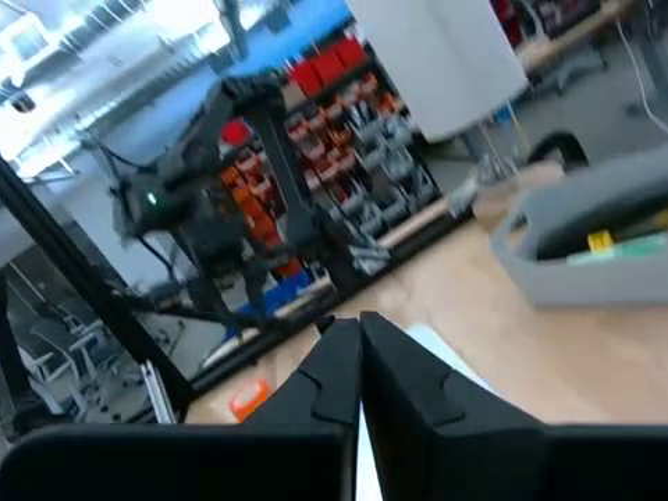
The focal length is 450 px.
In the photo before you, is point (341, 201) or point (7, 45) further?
point (7, 45)

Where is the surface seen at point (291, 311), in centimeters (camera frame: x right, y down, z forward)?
(-8.3, 11.7, 86.4)

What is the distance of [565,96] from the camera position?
4.288 meters

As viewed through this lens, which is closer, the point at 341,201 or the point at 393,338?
the point at 393,338

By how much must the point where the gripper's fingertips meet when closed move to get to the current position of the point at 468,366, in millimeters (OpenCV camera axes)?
(132, 100, 359)

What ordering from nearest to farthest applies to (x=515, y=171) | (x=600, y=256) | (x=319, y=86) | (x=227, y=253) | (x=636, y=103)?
(x=600, y=256)
(x=227, y=253)
(x=515, y=171)
(x=319, y=86)
(x=636, y=103)

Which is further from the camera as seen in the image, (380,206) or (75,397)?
(75,397)

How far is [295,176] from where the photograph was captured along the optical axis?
765 mm

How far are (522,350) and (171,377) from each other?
58.1cm

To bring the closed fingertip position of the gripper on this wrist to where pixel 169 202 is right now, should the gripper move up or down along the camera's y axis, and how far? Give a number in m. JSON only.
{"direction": "up", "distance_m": 0.076}

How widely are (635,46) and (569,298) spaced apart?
3.014 m

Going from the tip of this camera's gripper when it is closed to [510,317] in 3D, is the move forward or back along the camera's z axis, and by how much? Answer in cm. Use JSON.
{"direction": "forward", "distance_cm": 38.9}

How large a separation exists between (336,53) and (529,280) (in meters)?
2.126

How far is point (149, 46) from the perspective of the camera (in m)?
4.171

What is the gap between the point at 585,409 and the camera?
349 millimetres

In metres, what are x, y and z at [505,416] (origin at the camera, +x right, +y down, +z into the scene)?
(0.022, 0.022, 0.060)

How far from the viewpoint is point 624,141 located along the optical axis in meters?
2.808

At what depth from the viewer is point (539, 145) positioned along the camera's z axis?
0.772 m

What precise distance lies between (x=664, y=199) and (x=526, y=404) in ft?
0.745

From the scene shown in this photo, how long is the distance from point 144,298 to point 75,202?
184.77 inches

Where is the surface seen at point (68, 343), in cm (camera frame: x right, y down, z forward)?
(-225.8, 78.7, 369.0)

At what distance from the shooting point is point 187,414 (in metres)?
0.758

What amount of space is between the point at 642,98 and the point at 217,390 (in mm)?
3454

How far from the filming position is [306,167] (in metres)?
2.446

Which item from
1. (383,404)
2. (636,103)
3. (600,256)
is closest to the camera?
(383,404)

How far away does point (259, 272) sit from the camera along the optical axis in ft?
1.851

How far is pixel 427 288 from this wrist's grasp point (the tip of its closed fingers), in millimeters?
565
